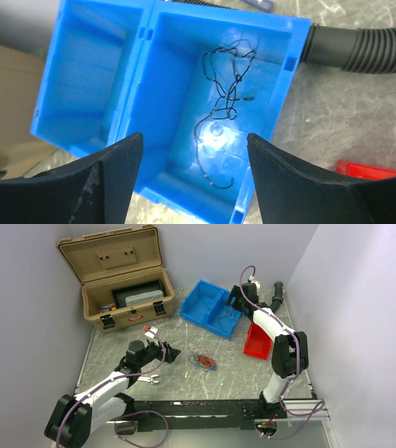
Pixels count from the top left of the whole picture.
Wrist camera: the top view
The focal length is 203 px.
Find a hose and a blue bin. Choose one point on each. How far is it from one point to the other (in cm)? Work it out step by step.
Hose: at (354, 46), depth ≈ 20.4 cm
Blue bin: at (142, 70), depth ≈ 21.4 cm
Difference in the image plane ≈ 21.9 cm
Depth difference = 21.4 - 20.4 = 1.0 cm
Total distance = √(difference in the image plane² + depth difference²) = √(21.9² + 1.0²) = 21.9 cm
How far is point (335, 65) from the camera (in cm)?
22.5
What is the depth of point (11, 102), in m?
0.328
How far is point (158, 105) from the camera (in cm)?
25.7
